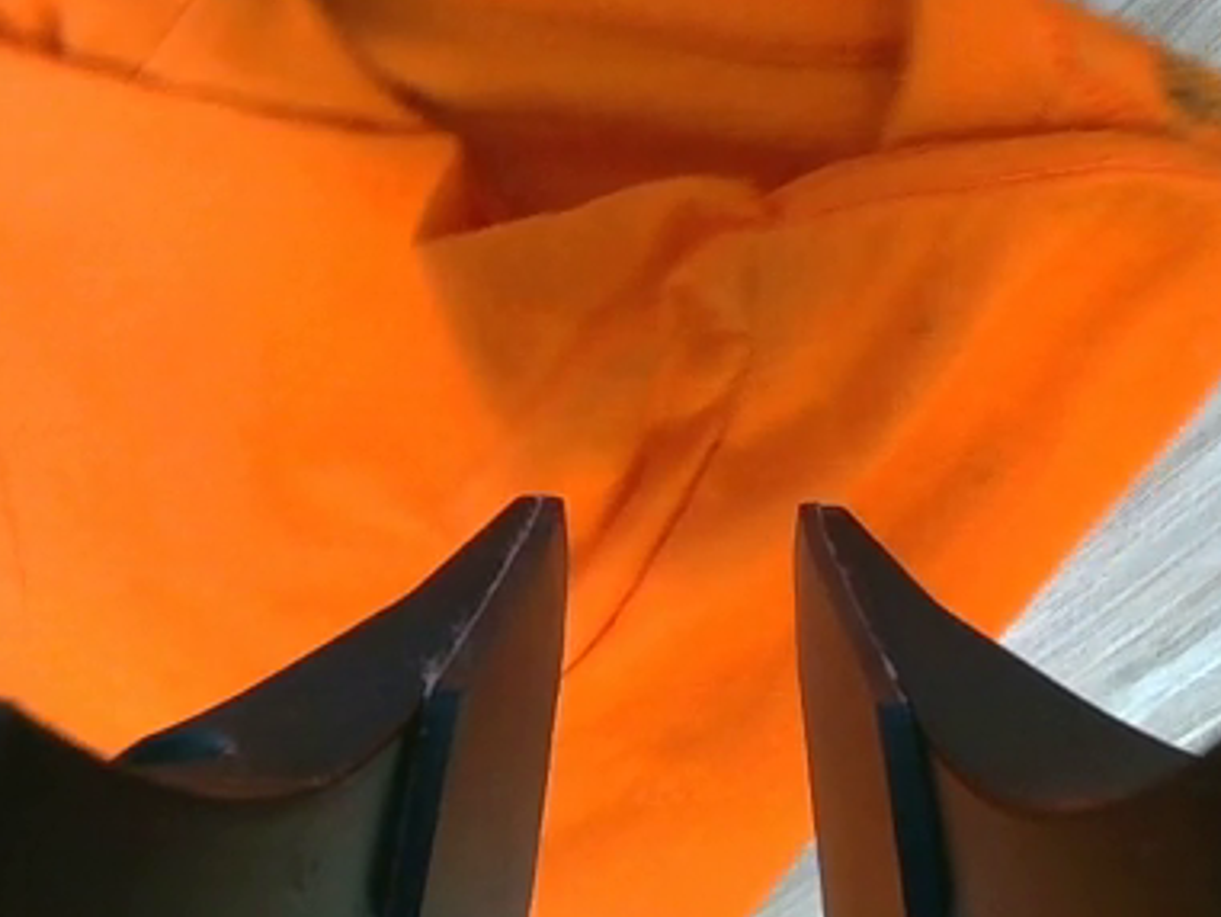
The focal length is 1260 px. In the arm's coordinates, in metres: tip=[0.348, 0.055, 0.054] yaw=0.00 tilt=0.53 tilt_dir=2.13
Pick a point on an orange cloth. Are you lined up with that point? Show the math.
Orange cloth: at (84, 357)
Where the gripper would land: (744, 427)
Offset right in the image ≈ -0.116 m
Offset up in the image ≈ -0.006 m, after correcting for the viewing angle (in raw pixels, the point is above the landing spot)
Image right, in the arm's axes = (cos(yaw), sin(yaw)) = (cos(0.00), sin(0.00)) = (1.000, 0.000)
Image up, in the arm's axes = (-sin(yaw), cos(yaw)) = (0.000, 1.000)
Move = offset right × image right + offset up × image up = -0.116 × (1.000, 0.000) + (-0.006) × (0.000, 1.000) = (-0.116, -0.006) m
Target = tip + move = (0.348, 0.055) + (-0.116, -0.006) = (0.232, 0.049) m
Length of the move = √((-0.116)² + (-0.006)²) = 0.116 m
Lined up (within 0.02 m)? 0.116 ≥ 0.02, so no
